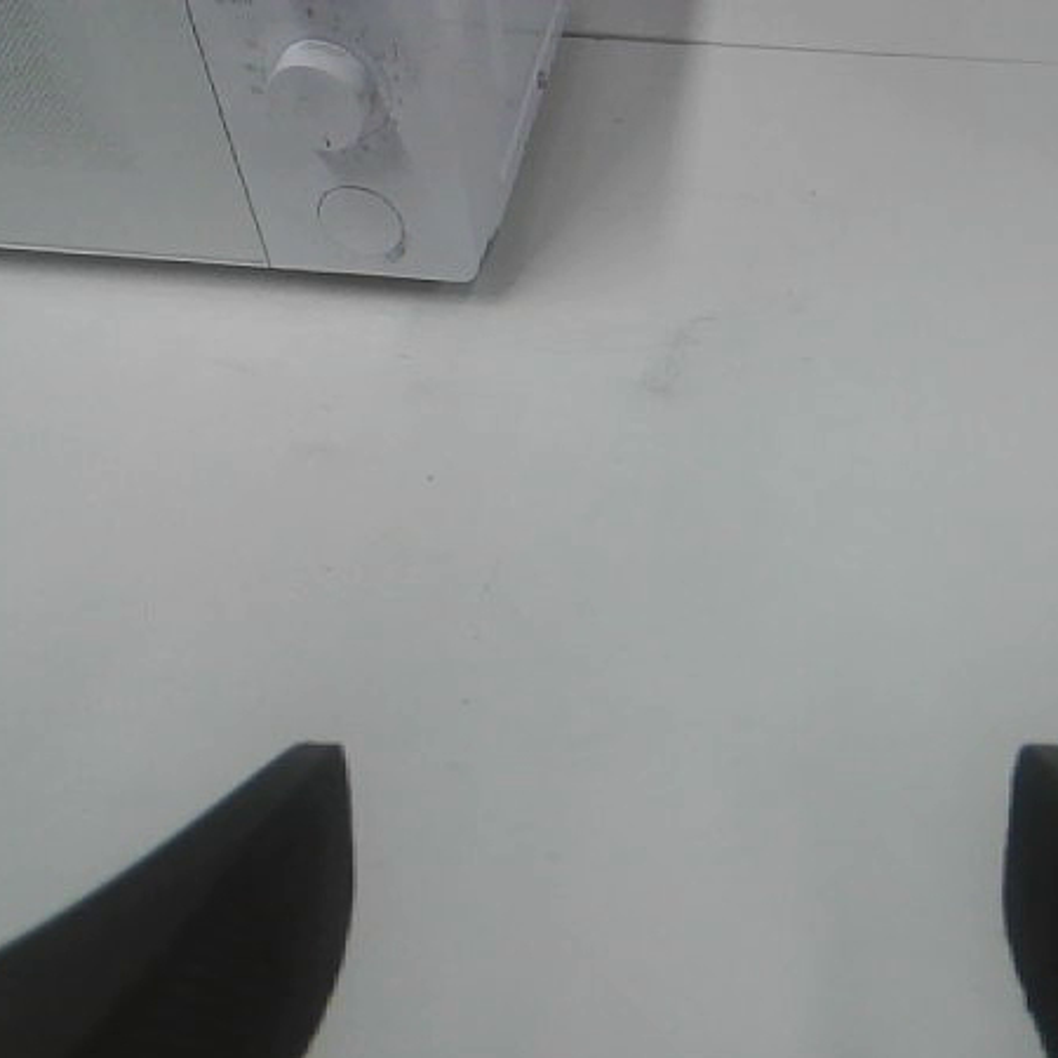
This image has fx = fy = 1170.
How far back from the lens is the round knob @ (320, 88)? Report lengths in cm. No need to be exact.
Relative to the camera, the round knob @ (320, 88) sits at a depth of 43 cm.
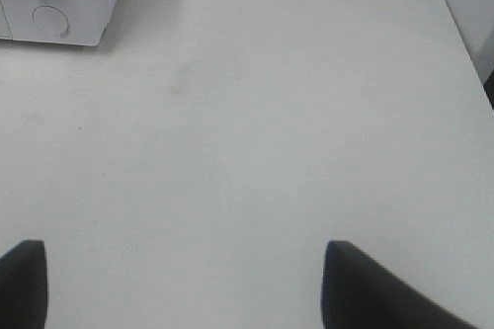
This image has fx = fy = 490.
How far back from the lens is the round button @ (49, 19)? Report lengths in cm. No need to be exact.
Relative to the camera, the round button @ (49, 19) sits at a depth of 50 cm.
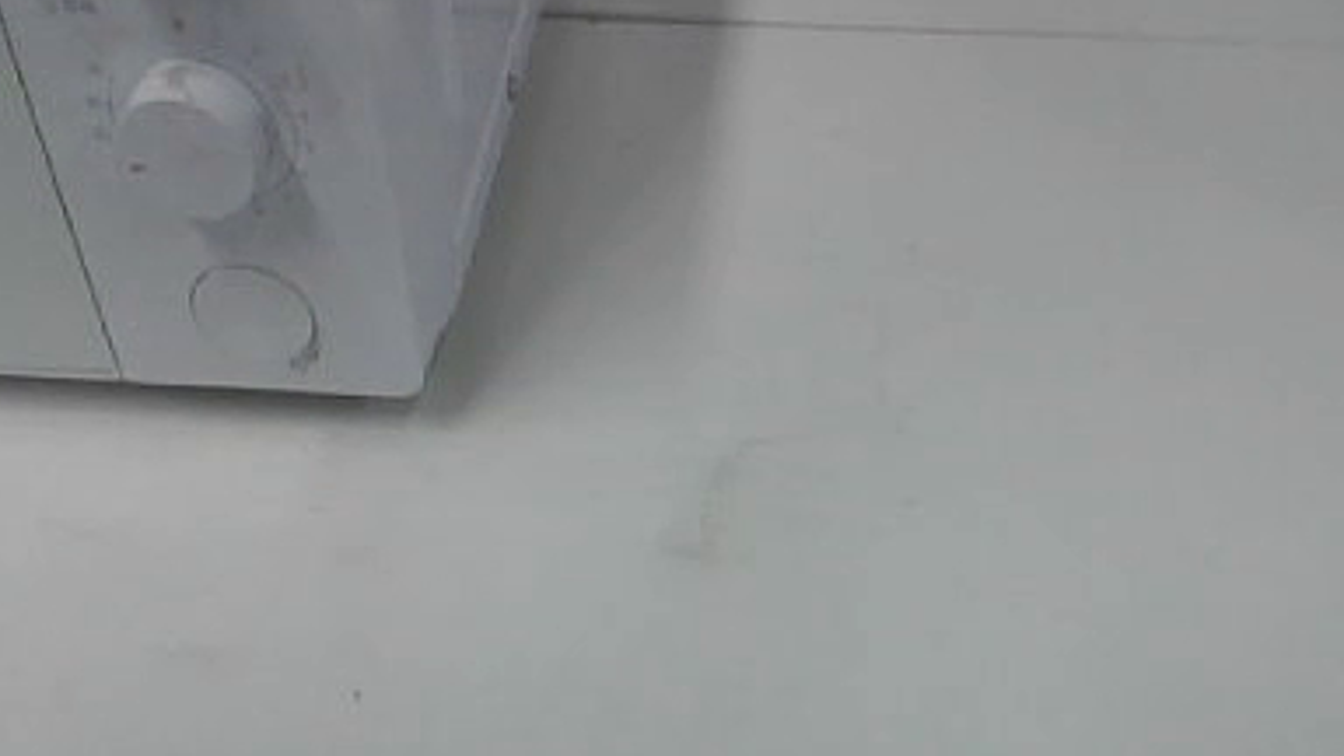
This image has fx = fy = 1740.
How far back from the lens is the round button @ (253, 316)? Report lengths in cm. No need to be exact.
Relative to the camera, the round button @ (253, 316) sits at a depth of 51 cm.
